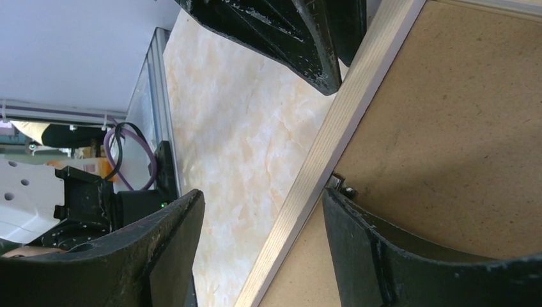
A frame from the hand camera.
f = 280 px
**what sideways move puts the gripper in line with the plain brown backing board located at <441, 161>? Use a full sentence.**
Taken left-right from the claw, the plain brown backing board located at <441, 161> is located 70 millimeters to the right.

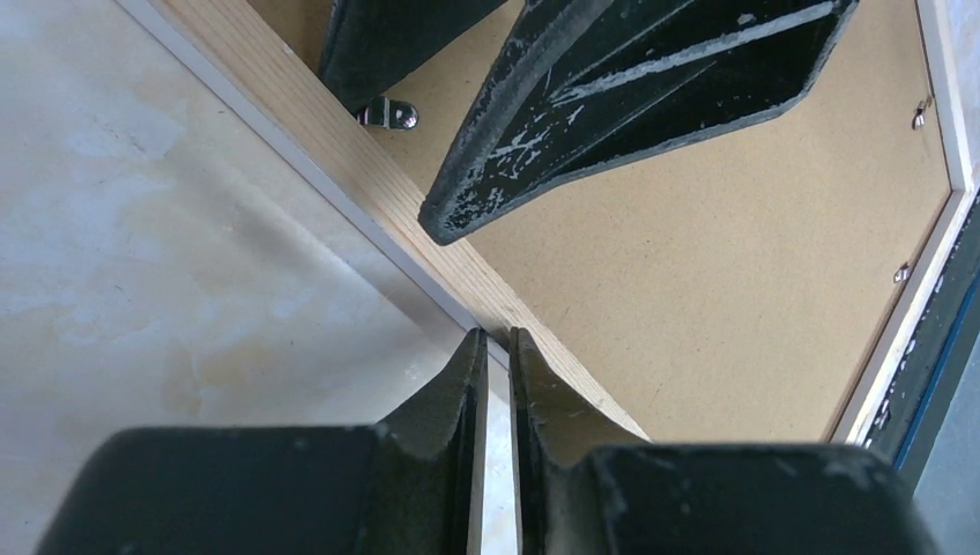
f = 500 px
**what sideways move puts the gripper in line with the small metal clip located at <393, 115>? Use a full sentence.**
Taken left-right from the claw, the small metal clip located at <393, 115> is located 28 millimeters to the left.

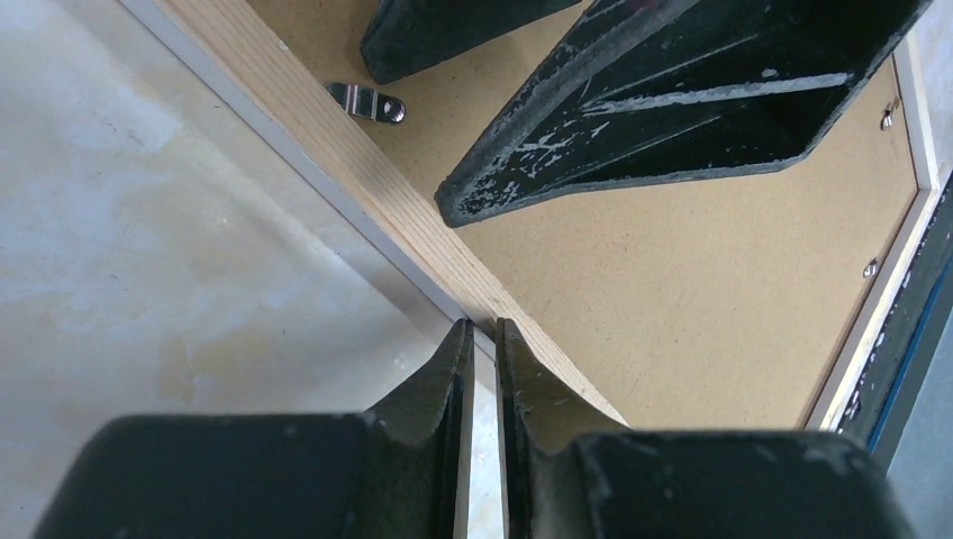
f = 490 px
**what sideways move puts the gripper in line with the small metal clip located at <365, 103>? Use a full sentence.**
Taken left-right from the claw, the small metal clip located at <365, 103> is located 32 millimeters to the left.

